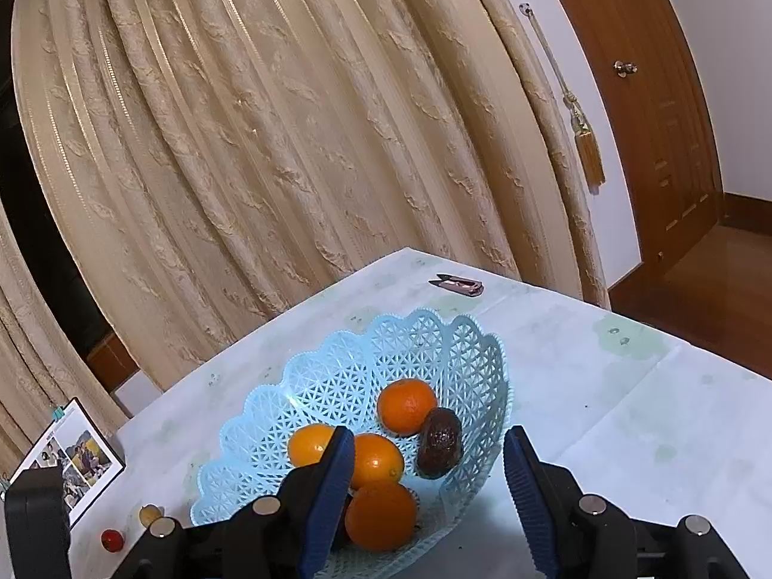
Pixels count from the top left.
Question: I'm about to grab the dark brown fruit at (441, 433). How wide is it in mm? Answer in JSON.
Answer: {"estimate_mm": 25}

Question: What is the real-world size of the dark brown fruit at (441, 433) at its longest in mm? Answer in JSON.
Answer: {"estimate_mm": 41}

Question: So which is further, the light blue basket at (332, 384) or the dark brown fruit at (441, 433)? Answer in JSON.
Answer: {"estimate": "light blue basket"}

